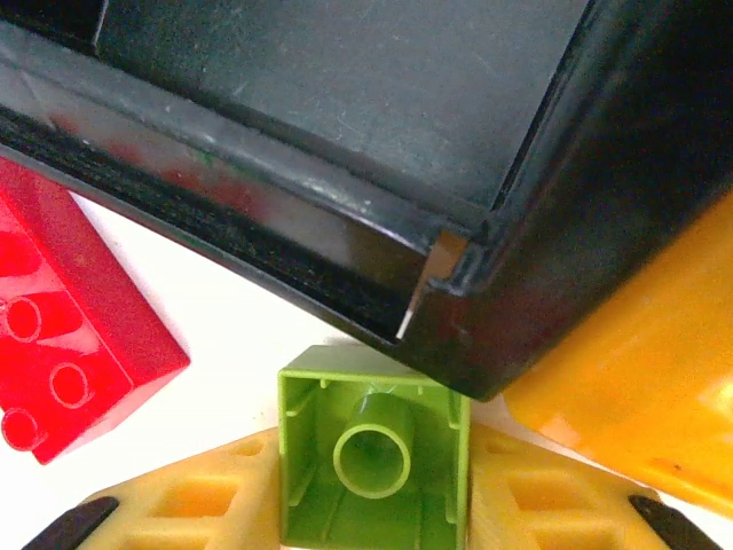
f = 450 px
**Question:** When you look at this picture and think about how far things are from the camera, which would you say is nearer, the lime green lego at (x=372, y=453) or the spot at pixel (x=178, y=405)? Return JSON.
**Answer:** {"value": "lime green lego at (x=372, y=453)"}

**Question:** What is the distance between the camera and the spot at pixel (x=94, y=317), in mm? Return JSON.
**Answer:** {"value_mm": 90}

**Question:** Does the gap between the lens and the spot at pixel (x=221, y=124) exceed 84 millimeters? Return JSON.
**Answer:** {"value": false}

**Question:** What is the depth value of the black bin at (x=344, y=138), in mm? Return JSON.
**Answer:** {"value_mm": 91}

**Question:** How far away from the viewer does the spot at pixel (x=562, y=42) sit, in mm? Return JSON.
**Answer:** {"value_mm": 81}

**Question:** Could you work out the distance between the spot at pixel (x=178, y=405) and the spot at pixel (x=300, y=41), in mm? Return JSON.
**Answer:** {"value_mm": 86}

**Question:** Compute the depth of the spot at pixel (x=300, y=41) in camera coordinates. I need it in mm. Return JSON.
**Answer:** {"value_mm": 91}

